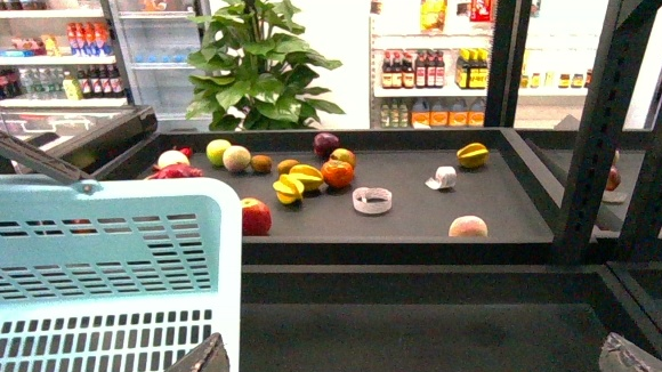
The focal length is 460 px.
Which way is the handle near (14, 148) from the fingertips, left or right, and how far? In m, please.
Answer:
My estimate is 0.280 metres to the left.
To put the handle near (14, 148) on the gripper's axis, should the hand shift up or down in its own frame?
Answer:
Go down.
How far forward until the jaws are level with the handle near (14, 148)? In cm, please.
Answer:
The handle near (14, 148) is 26.1 centimetres ahead.
